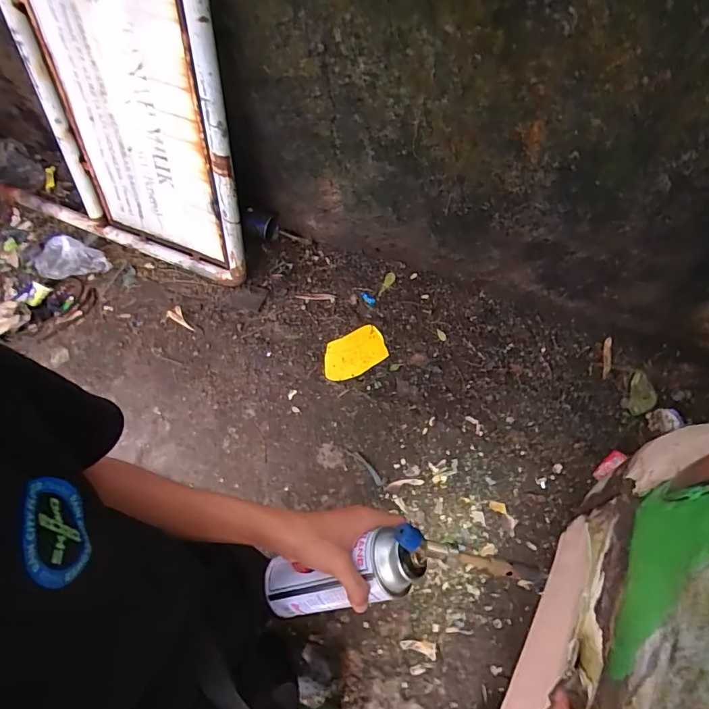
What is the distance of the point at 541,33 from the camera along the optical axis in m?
0.835

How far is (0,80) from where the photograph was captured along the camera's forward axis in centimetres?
156.1

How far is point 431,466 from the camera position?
4.272 feet

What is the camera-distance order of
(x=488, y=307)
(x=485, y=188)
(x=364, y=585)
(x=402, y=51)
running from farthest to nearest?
(x=488, y=307) → (x=485, y=188) → (x=402, y=51) → (x=364, y=585)

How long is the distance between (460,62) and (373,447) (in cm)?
98.1

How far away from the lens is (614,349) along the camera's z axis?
1439 mm

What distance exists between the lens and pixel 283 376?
1448mm

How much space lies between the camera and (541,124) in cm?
97.2

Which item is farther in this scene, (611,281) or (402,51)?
(611,281)

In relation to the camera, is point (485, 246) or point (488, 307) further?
point (488, 307)

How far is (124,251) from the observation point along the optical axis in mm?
1643

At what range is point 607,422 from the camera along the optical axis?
1.318 metres

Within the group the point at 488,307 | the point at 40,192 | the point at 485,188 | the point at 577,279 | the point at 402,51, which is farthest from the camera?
the point at 40,192

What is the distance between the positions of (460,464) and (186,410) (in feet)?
2.819

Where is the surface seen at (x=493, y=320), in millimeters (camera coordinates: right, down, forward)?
(456, -111, 1470)

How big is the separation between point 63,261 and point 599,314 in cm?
183.7

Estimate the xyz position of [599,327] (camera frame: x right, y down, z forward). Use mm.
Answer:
(761, -83, 1394)

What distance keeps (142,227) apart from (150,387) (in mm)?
571

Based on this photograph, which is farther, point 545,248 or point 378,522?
point 545,248

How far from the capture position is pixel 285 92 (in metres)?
1.162

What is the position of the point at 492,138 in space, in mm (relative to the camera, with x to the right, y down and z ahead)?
(323, -504, 1051)

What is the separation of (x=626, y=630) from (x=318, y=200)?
1.349 metres

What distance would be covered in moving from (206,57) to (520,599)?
1523 mm
